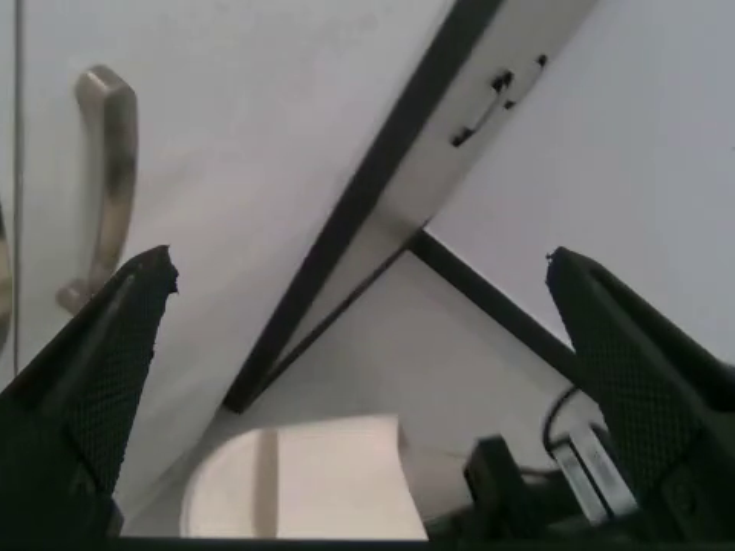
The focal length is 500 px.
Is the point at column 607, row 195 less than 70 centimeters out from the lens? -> no
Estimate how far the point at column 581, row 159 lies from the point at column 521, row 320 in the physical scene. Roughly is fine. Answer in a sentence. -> The point at column 521, row 320 and the point at column 581, row 159 sit about 42 centimeters from each other.
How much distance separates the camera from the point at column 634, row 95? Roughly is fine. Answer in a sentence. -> In camera coordinates, the point at column 634, row 95 has a depth of 113 centimeters.
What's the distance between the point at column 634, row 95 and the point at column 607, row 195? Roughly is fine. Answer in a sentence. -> Measured point to point, the point at column 634, row 95 and the point at column 607, row 195 are 22 centimeters apart.
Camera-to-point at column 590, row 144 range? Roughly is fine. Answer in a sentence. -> In camera coordinates, the point at column 590, row 144 has a depth of 118 centimeters.
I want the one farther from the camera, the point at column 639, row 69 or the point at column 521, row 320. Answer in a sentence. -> Of the point at column 639, row 69 and the point at column 521, row 320, the one sitting further away is the point at column 521, row 320.
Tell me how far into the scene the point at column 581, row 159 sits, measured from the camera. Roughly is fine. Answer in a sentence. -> Along the camera's viewing axis, the point at column 581, row 159 is 118 centimeters out.
